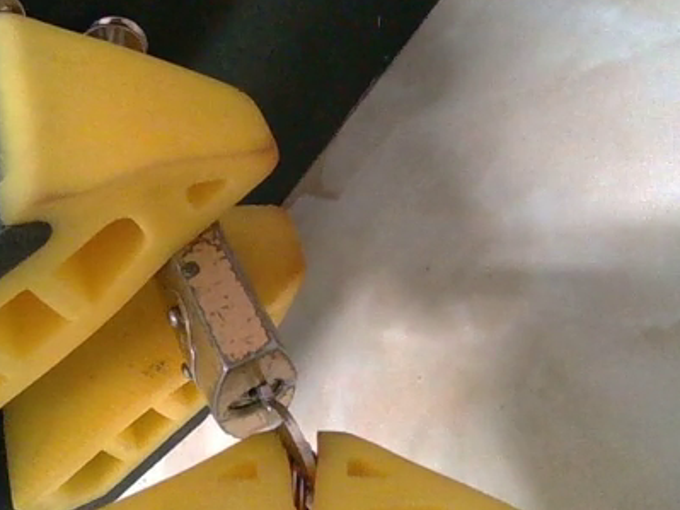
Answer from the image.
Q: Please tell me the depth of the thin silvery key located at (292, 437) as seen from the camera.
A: Approx. 8.9 cm.
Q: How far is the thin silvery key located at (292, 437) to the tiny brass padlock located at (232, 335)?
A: Approx. 1.5 cm.
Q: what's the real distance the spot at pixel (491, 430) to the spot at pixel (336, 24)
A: Approx. 8.3 cm.
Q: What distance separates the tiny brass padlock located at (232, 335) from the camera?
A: Approx. 8.9 cm.
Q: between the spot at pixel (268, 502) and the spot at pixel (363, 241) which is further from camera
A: The spot at pixel (363, 241).
